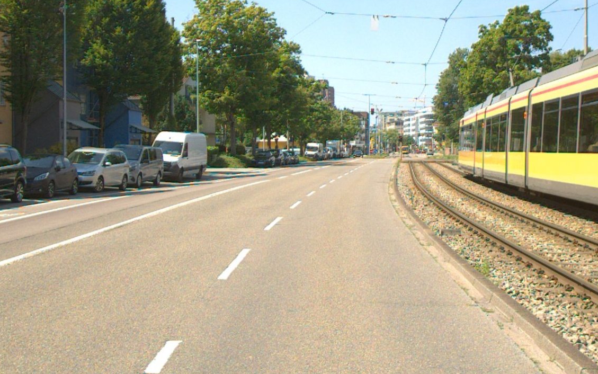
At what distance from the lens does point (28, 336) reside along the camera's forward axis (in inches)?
275

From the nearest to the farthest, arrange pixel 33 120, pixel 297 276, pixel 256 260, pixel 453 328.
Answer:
pixel 453 328
pixel 297 276
pixel 256 260
pixel 33 120

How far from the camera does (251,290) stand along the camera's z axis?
366 inches

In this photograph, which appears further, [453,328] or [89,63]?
[89,63]

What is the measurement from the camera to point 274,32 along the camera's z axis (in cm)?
7930

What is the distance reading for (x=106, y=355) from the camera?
21.1 ft

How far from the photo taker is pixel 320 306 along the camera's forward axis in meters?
8.32

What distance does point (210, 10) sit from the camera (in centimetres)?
7701

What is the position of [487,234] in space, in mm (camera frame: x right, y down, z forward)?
(3385, 815, 15382)

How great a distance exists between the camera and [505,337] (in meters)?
7.03

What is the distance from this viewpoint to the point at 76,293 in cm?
903

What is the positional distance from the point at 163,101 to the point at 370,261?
52206 millimetres

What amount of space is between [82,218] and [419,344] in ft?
45.4

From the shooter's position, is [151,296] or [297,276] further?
[297,276]

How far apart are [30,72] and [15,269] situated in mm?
30955

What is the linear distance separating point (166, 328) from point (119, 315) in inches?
31.1

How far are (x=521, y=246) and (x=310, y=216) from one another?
6.28 metres

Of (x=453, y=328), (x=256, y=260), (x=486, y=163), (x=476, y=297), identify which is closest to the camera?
(x=453, y=328)

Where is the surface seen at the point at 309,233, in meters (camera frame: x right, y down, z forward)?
(0.18, 0.80, 15.45)

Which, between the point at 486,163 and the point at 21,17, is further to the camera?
the point at 21,17

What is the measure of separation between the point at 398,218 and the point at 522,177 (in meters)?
7.28

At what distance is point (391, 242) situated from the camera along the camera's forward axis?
14.1 meters

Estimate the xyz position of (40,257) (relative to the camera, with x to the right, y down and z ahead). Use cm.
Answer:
(-360, 93, 1206)
